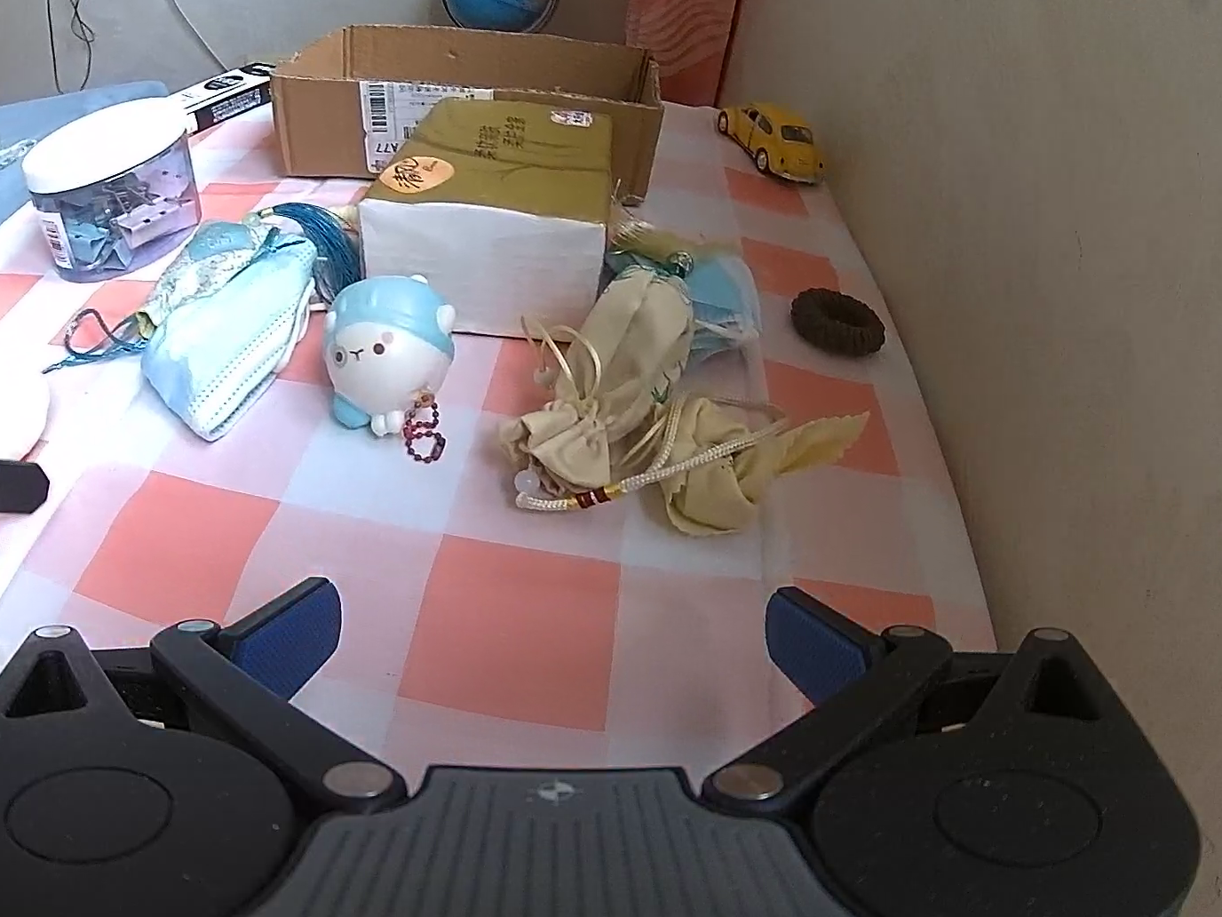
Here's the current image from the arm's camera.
### The blue-and-white plush toy and the cardboard box located at x=348, y=100: which one is nearer to the camera? Use a full sentence.
Of the blue-and-white plush toy and the cardboard box located at x=348, y=100, nearest the camera position is the blue-and-white plush toy.

### How far is the yellow toy car located at x=782, y=148 away from the cardboard box located at x=348, y=100? Round it. Use a full sentence.
The actual distance between the yellow toy car located at x=782, y=148 and the cardboard box located at x=348, y=100 is close to 0.29 m.

### Do you know how wide the blue-and-white plush toy is? Round it. Use a full sentence.
The blue-and-white plush toy is approximately 0.04 m in width.

